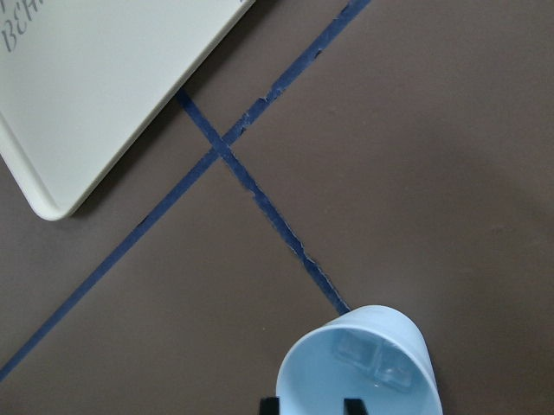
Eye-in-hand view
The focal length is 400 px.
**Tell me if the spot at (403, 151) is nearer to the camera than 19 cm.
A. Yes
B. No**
B

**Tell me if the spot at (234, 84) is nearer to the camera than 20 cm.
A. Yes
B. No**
B

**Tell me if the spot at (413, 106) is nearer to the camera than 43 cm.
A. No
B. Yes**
B

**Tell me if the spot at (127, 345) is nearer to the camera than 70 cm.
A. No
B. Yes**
B

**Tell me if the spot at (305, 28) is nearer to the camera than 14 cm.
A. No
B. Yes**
A

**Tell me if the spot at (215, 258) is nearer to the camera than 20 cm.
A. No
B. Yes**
A

